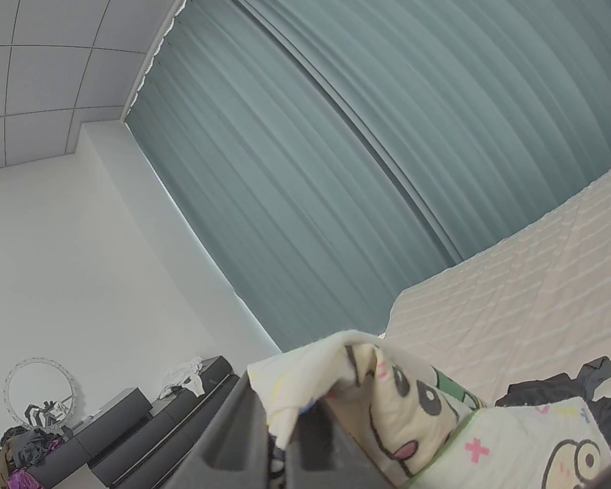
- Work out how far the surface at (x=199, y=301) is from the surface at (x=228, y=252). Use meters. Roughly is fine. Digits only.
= 0.5
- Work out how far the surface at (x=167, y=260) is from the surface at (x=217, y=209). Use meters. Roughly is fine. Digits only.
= 0.6
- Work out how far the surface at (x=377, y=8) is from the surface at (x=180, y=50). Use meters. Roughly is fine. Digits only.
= 1.5
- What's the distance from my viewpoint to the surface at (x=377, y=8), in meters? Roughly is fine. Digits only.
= 1.1
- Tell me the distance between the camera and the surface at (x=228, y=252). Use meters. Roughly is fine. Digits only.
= 2.2
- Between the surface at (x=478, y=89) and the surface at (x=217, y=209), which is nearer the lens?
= surface at (x=478, y=89)
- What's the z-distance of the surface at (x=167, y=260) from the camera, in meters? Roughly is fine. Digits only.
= 1.9
